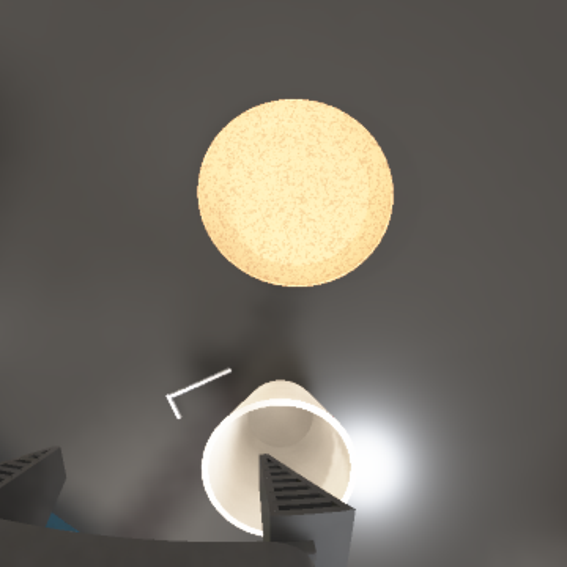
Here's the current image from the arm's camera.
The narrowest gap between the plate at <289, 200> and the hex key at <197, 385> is 2.6 inches.
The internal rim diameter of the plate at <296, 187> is 5.3 inches.
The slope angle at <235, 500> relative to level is 84°.
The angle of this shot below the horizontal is 87°.
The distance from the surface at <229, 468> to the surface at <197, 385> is 3.3 inches.
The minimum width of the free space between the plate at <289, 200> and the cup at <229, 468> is 2.5 inches.
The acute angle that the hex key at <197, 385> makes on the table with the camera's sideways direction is 26°.
